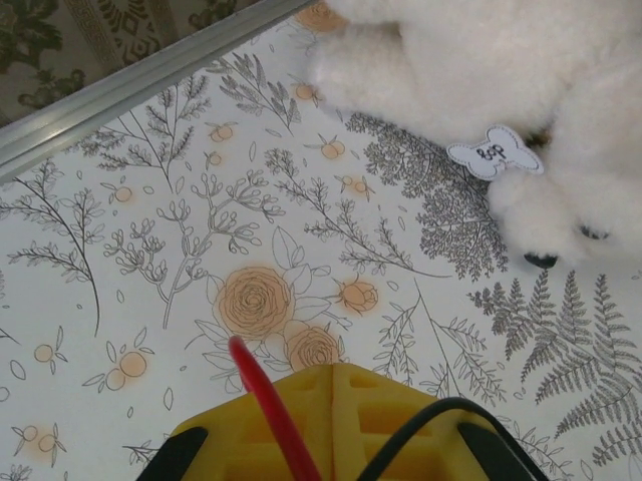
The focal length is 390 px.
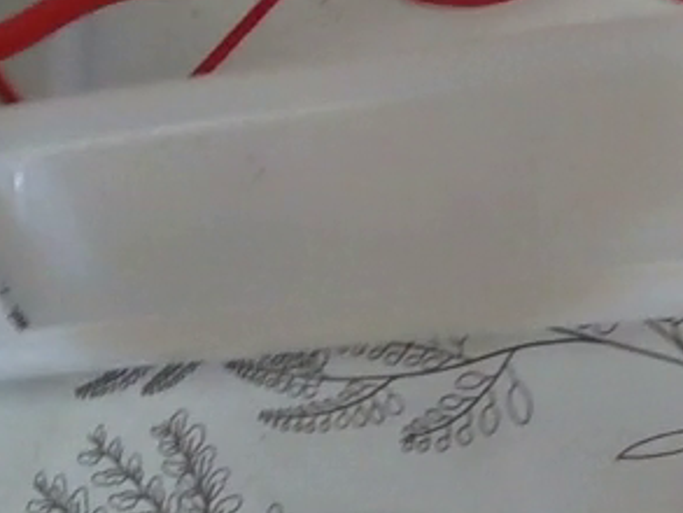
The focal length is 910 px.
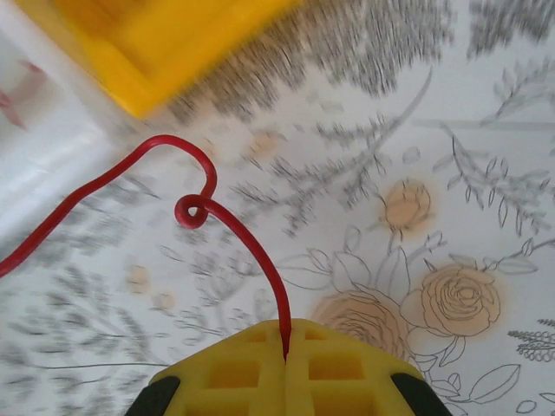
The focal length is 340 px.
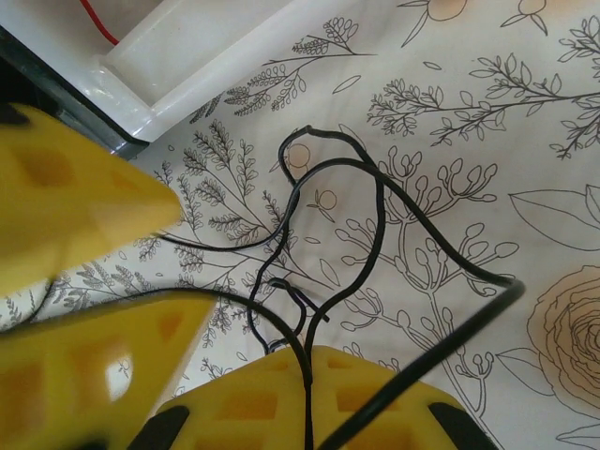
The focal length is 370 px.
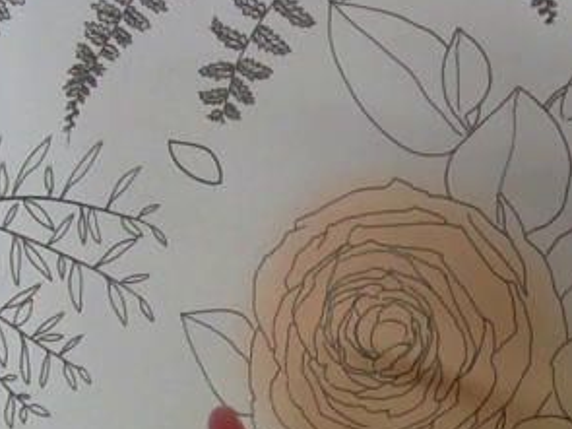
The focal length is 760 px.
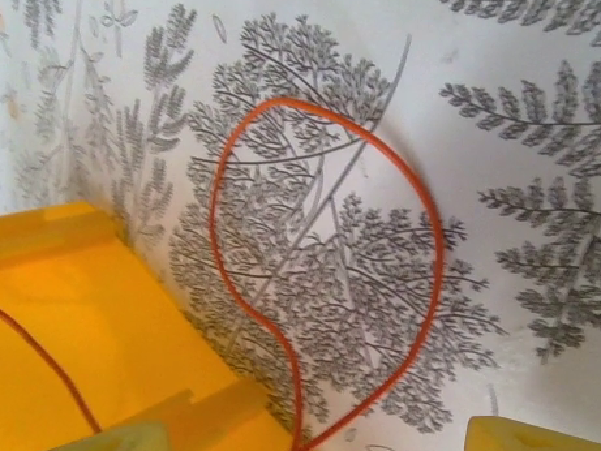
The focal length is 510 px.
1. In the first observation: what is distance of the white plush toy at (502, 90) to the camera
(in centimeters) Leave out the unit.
17.5
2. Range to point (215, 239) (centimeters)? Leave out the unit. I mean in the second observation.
7.9
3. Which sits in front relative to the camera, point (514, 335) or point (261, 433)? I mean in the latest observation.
point (514, 335)
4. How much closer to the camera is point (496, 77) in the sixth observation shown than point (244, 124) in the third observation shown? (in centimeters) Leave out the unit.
6.7
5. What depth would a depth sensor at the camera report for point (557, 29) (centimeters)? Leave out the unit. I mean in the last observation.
8.1
